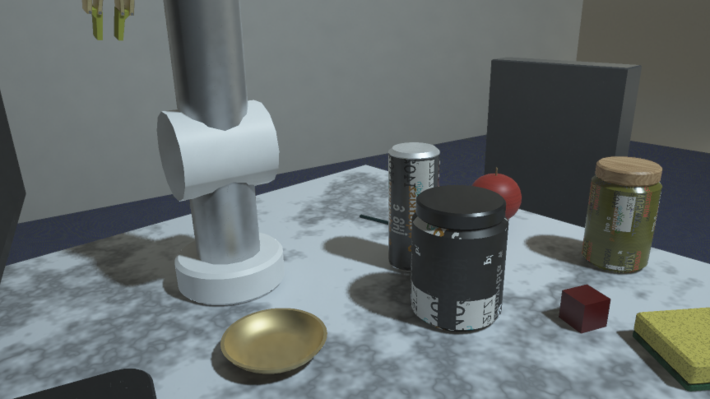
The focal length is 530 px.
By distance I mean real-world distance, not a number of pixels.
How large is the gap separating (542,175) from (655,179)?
4.241 ft

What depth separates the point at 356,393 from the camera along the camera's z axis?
0.40 m

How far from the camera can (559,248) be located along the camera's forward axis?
24.69 inches

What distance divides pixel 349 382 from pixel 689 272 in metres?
0.39

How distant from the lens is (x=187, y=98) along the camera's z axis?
47.6 centimetres

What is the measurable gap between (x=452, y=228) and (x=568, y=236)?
11.29 inches

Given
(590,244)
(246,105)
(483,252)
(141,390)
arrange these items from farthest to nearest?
(590,244)
(246,105)
(483,252)
(141,390)

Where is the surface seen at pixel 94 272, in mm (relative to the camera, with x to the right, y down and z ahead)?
(-293, 82, 596)

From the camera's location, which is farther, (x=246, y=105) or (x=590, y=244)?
(x=590, y=244)

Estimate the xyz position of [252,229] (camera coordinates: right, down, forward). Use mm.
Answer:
(-104, 30, 538)

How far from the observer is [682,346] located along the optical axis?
408 millimetres

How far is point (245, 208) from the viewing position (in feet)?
1.72

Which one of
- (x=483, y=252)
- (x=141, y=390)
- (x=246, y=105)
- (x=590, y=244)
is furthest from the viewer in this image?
(x=590, y=244)

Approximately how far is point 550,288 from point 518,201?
6.51 inches

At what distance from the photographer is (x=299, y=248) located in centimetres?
64.5

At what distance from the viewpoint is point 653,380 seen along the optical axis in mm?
409

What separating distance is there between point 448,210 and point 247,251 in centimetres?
21.4

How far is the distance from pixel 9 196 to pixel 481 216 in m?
0.39

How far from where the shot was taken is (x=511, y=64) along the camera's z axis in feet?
5.80

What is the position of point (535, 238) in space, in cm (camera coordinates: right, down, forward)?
(22.0, 4.8, 65.4)

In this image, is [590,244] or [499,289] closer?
[499,289]

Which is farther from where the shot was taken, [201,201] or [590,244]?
[590,244]

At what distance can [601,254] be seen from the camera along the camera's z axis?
567mm
